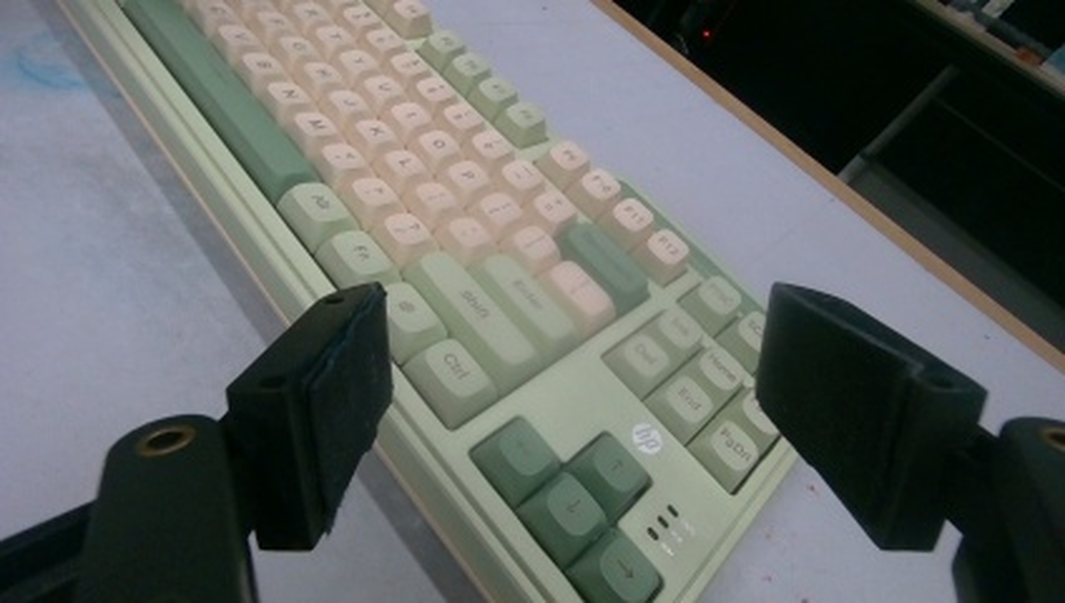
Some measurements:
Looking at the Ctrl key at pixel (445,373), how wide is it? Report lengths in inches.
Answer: Roughly 0.7 inches.
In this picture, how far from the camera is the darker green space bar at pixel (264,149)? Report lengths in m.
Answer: Approximately 0.180 metres.
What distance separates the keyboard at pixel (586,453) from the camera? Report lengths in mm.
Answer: Depth: 153 millimetres.
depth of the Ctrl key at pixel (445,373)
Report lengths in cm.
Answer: Roughly 15.0 centimetres.
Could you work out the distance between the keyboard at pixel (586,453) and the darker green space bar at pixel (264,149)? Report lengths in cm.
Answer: Somewhere around 14.1 centimetres.
